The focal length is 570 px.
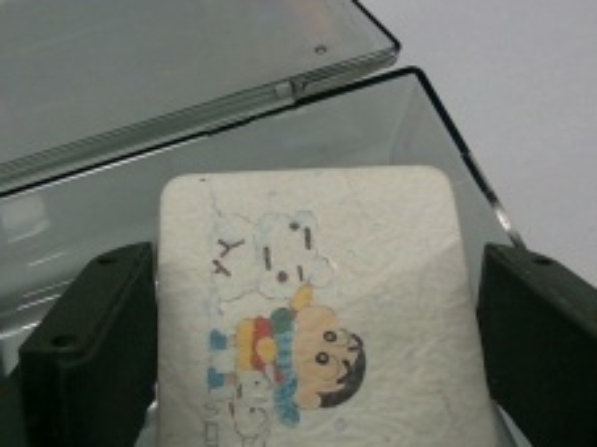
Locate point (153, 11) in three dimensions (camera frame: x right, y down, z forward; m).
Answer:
(-0.051, -0.074, 0.199)

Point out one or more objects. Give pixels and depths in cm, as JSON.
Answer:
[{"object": "square white card", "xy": [324, 324], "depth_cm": 8.7}]

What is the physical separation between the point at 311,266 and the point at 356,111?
6.5cm

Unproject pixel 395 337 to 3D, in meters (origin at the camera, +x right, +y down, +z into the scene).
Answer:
(0.015, 0.017, 0.087)

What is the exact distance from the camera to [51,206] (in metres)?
0.13

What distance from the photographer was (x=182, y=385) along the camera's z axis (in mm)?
83

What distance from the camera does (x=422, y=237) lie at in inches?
3.63

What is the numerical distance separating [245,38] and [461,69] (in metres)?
0.07

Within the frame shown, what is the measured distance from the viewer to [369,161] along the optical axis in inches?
6.57

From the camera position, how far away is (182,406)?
0.08 metres

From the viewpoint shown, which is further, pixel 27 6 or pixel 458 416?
pixel 27 6

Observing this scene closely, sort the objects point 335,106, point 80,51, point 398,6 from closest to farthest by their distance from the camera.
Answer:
1. point 335,106
2. point 80,51
3. point 398,6

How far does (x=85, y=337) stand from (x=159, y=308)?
22 millimetres

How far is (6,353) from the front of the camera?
14.4 centimetres

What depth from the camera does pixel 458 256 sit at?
0.302 feet

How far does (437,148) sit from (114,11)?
128mm

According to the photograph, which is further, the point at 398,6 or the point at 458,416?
the point at 398,6

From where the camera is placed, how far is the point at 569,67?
8.15 inches
